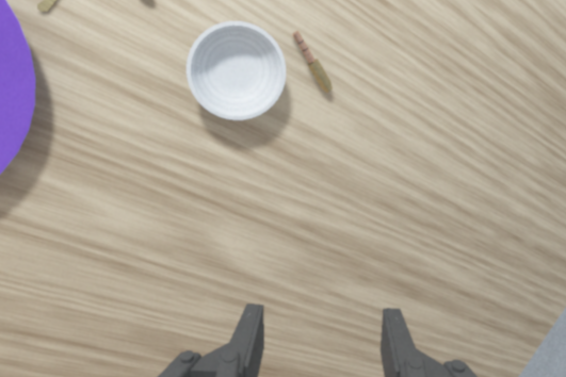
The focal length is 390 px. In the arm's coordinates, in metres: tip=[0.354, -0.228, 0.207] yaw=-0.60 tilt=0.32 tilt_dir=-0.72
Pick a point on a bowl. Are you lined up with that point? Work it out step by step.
Bowl: at (236, 70)
Going straight down, the gripper lands at: (255, 167)
Gap right in the picture: about -0.015 m
Gap up in the picture: about 0.091 m
Picture right, in the arm's axes = (cos(yaw), sin(yaw)) = (cos(-0.60), sin(-0.60)) = (0.825, -0.565)
Picture up, in the arm's axes = (-sin(yaw), cos(yaw)) = (0.565, 0.825)
Move = gap right * picture right + gap up * picture up = -0.015 * (0.825, -0.565) + 0.091 * (0.565, 0.825) = (0.039, 0.084) m
Target = tip + move = (0.354, -0.228) + (0.039, 0.084) = (0.393, -0.144) m
Length of the move = sqrt(0.039^2 + 0.084^2) = 0.093 m
Lined up (within 0.02 m)? 0.093 >= 0.02, so no
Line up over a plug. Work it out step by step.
Plug: at (313, 64)
Going straight down, the gripper lands at: (255, 167)
Gap right in the picture: about 0.052 m
Gap up in the picture: about 0.096 m
Picture right, in the arm's axes = (cos(yaw), sin(yaw)) = (cos(-0.60), sin(-0.60)) = (0.825, -0.565)
Picture up, in the arm's axes = (-sin(yaw), cos(yaw)) = (0.565, 0.825)
Move = gap right * picture right + gap up * picture up = 0.052 * (0.825, -0.565) + 0.096 * (0.565, 0.825) = (0.097, 0.050) m
Target = tip + move = (0.354, -0.228) + (0.097, 0.050) = (0.451, -0.178) m
Length of the move = sqrt(0.097^2 + 0.050^2) = 0.109 m
Lined up before the move (within 0.02 m)? 0.109 >= 0.02, so no
